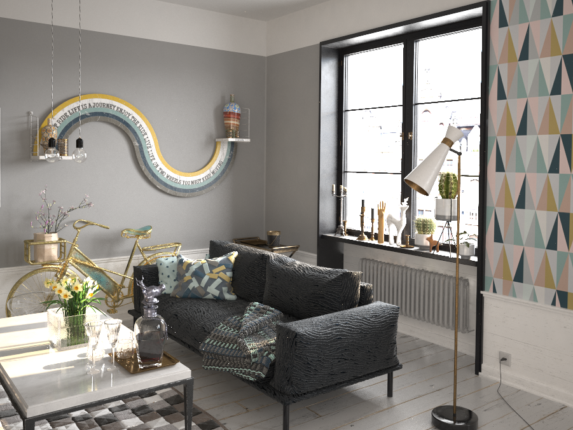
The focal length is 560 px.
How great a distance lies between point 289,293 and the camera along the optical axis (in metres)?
3.88

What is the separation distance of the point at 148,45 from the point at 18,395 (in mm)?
3653

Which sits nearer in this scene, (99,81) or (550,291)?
(550,291)

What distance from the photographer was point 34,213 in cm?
479

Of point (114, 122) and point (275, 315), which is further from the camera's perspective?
point (114, 122)

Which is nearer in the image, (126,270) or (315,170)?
(126,270)

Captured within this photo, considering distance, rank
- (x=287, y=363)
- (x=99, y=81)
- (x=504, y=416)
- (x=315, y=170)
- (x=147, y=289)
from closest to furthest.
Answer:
(x=147, y=289) < (x=287, y=363) < (x=504, y=416) < (x=99, y=81) < (x=315, y=170)

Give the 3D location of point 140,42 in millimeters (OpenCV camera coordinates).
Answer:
(-1364, -1603, 5183)

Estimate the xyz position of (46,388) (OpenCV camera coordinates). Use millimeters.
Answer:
(-1025, 738, 2489)

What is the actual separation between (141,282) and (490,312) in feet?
8.06

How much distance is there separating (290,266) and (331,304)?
542 mm

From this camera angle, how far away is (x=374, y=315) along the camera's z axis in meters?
3.46

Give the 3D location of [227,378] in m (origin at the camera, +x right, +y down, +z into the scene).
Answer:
(-0.40, 1.11, 3.95)

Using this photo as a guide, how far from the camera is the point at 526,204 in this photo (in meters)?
3.68

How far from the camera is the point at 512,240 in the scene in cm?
378

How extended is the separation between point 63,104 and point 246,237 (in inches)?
88.2

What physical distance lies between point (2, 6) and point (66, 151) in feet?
4.11

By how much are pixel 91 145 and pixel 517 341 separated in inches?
149

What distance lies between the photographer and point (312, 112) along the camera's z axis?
213 inches

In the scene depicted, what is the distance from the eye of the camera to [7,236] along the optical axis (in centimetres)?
469

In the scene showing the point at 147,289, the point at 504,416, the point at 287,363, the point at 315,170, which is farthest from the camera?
the point at 315,170

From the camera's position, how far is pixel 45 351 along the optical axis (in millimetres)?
2951

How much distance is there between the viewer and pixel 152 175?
533 centimetres
